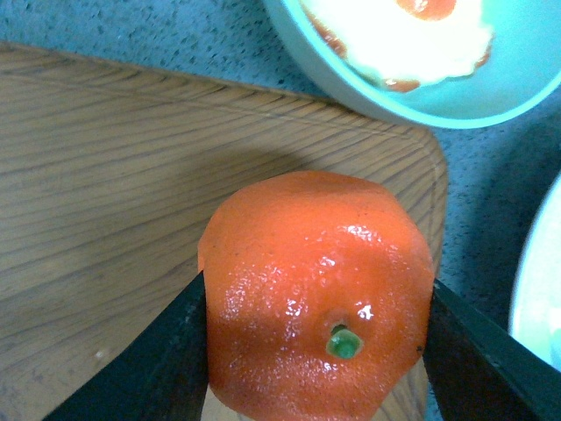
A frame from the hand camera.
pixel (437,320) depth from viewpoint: 83 millimetres
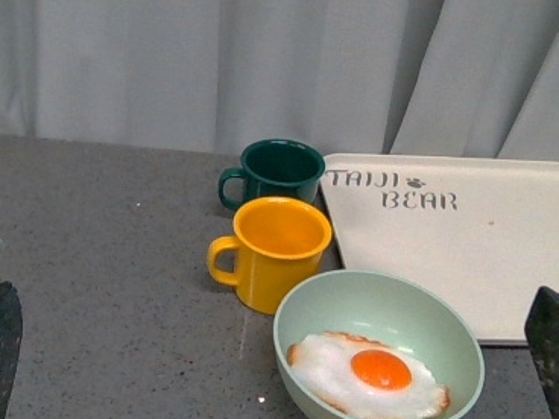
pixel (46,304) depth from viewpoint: 468 millimetres
